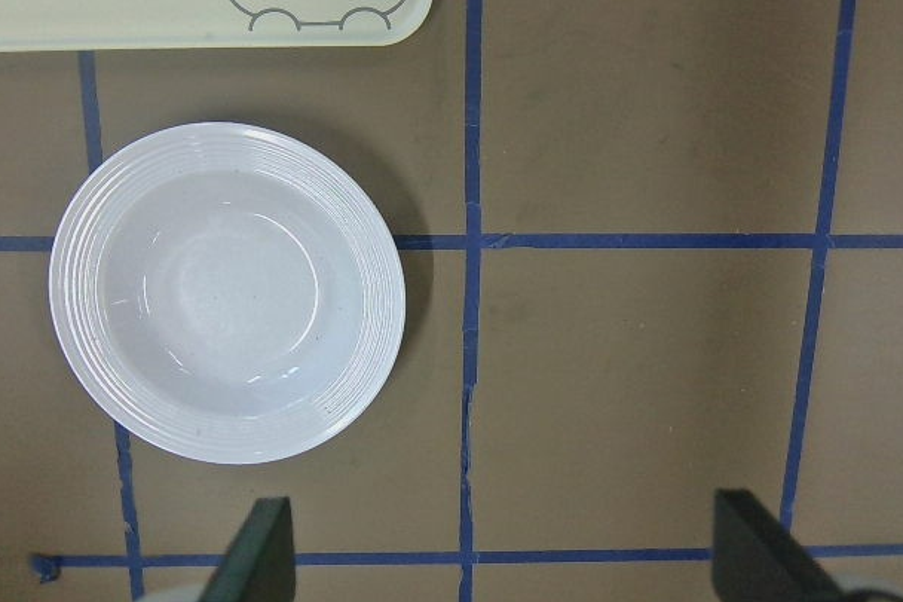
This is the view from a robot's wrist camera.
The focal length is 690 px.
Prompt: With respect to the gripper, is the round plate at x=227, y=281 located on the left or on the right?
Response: Left.

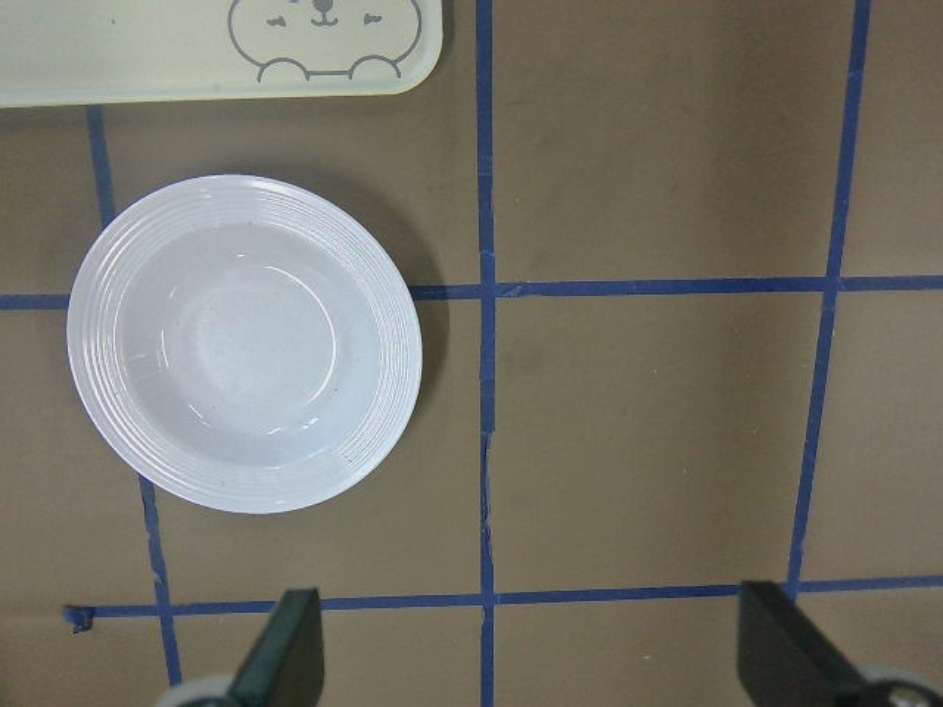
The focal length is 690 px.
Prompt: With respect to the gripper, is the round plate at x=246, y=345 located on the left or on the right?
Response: Left.

